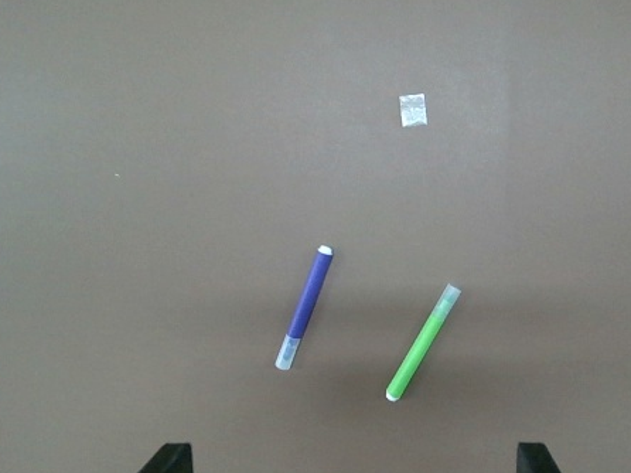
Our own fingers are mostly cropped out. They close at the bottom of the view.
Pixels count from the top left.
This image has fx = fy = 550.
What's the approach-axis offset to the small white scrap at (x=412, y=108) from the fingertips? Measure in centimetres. 37.7 centimetres in the pointing direction.
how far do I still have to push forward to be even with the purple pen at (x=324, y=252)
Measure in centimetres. I'd say 38.0 centimetres.
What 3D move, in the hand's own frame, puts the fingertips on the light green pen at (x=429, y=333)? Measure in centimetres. In the gripper frame, the offset from the fingertips to the light green pen at (x=429, y=333) is 4.8 centimetres to the right, 5.4 centimetres down and 37.3 centimetres forward.
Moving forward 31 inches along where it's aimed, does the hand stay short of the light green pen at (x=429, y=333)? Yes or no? No.
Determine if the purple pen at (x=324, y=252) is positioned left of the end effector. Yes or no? Yes.
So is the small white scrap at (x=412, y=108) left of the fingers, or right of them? Right, no doubt.
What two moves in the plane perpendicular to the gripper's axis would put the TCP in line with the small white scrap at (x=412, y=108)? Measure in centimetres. Shift 3.0 centimetres to the right and 16.4 centimetres up.
